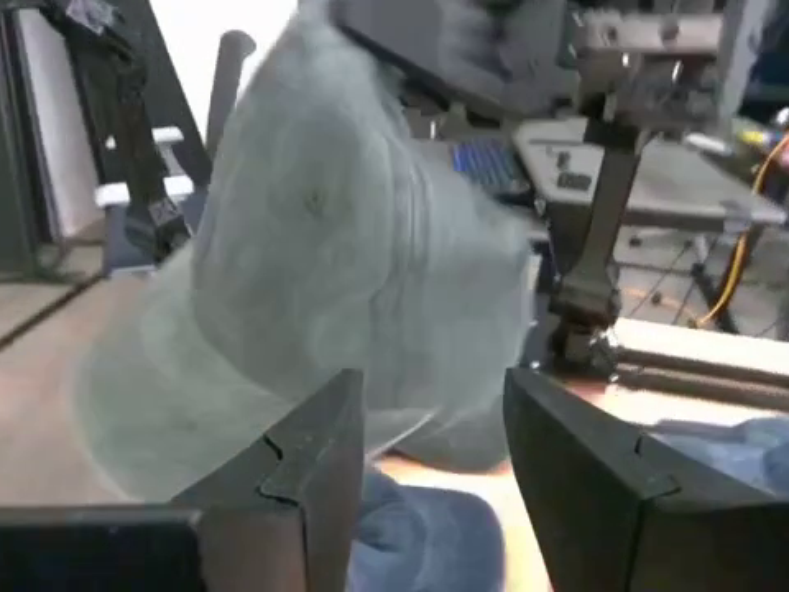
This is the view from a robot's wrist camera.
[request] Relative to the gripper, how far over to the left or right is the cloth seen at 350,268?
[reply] 2.3 centimeters left
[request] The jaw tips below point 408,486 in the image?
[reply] no
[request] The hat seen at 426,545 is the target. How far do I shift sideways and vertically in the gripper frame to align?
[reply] 2.1 centimeters right; 31.8 centimeters down
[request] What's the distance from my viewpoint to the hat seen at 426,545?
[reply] 47.2 centimeters
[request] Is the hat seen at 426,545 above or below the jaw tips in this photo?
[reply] below
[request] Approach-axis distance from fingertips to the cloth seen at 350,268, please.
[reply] 6.2 centimeters
